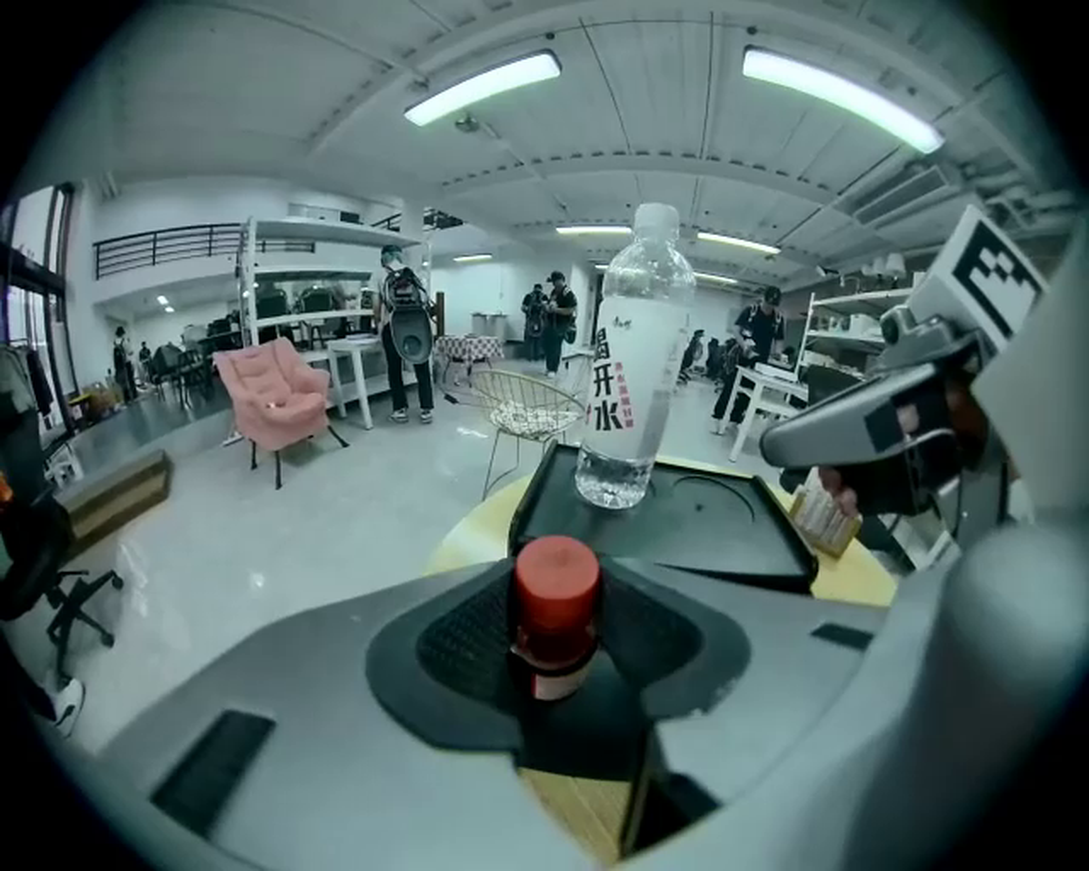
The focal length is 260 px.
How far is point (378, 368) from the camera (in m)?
2.97
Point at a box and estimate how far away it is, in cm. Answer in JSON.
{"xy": [713, 529], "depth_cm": 18.4}
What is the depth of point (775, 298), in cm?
182.5
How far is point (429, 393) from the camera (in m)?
2.21
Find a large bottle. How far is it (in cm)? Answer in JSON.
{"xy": [630, 375], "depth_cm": 15.8}
